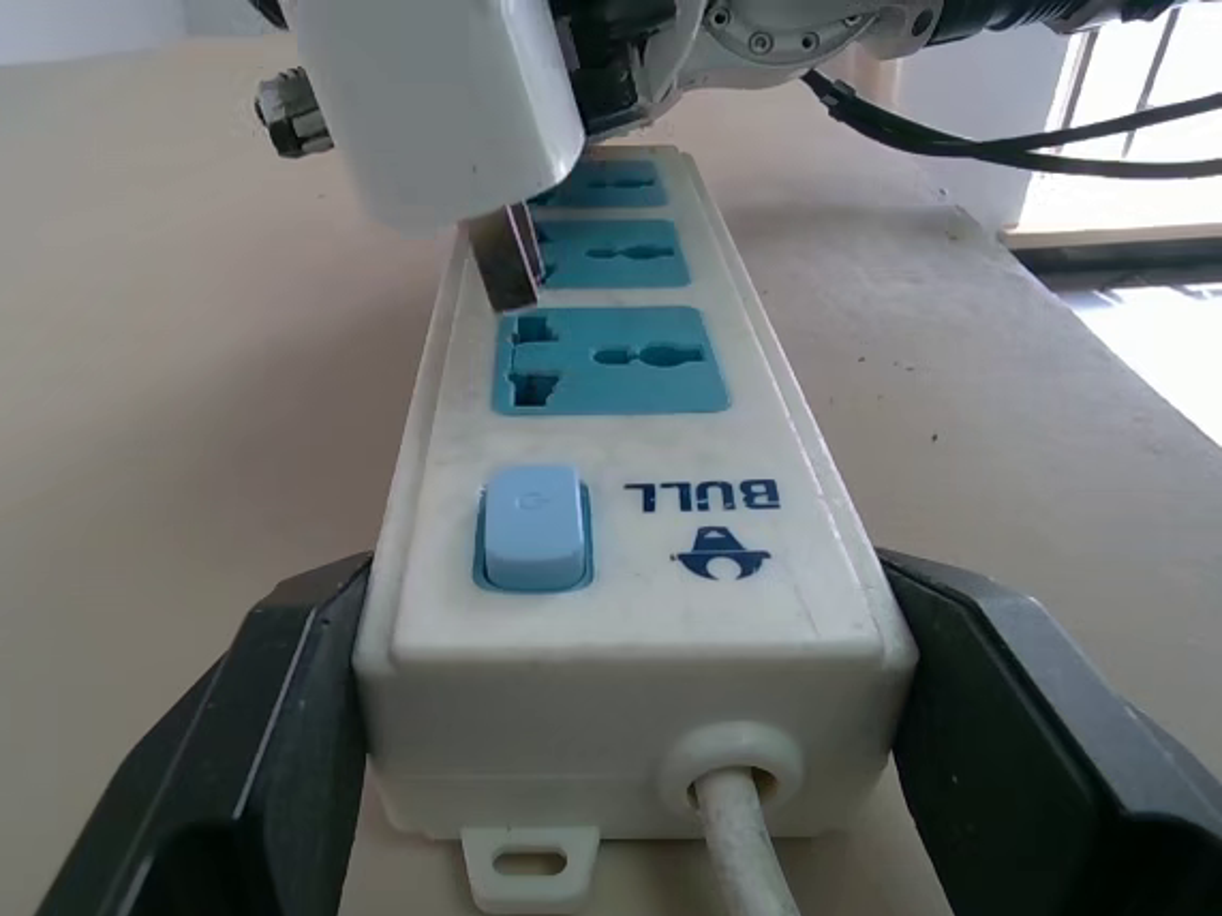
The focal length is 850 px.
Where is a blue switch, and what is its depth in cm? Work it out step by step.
Pixel: (533, 514)
Opposite edges: (482, 528), (587, 528)
Span in pixels = 587 - 482 = 105 px
Actual span ≈ 1.1 cm
Distance from the camera = focal length * actual span / span in pixels = 850 * 1.1 / 105 = 8.9 cm
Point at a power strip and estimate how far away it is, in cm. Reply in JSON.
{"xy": [630, 598], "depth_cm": 8.8}
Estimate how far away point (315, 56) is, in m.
0.084
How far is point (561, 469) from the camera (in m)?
0.098
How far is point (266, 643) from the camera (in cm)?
7.5
